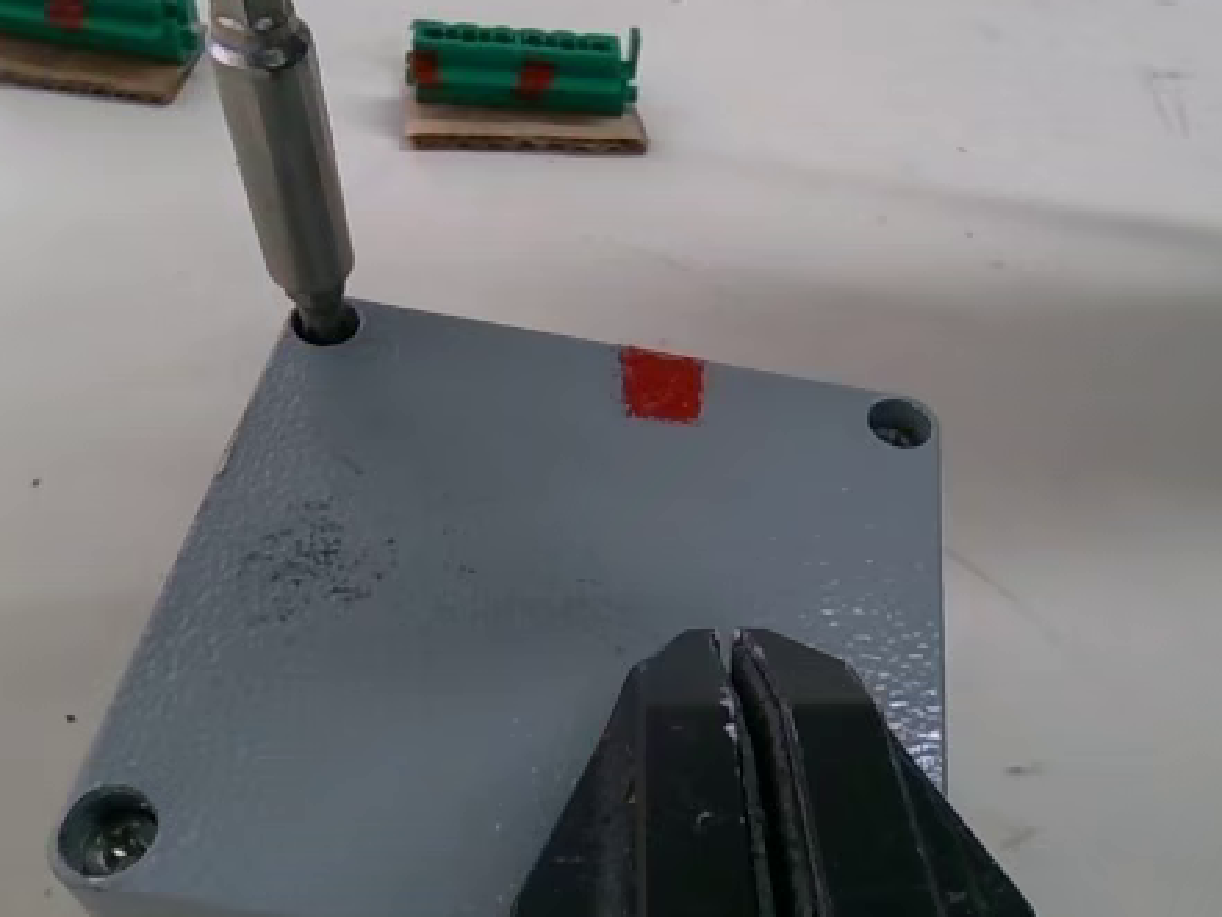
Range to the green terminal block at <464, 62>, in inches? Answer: 8.6 inches from the camera.
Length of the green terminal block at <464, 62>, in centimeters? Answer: 4.7 centimeters, roughly.
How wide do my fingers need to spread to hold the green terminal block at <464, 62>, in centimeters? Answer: About 1.5 centimeters across.
